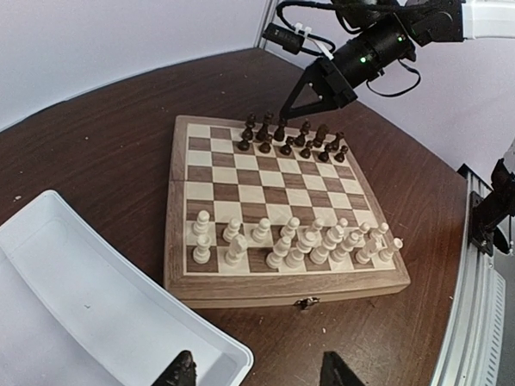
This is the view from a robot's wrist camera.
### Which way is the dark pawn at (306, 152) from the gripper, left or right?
right

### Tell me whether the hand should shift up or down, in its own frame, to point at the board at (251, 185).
down

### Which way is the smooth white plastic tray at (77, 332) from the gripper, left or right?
left

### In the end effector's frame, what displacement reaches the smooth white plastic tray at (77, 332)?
left by 0.165 meters, then down by 0.099 meters, then forward by 0.088 meters

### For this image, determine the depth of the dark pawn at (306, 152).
0.416 meters

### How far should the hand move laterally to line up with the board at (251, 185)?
left by 0.010 meters

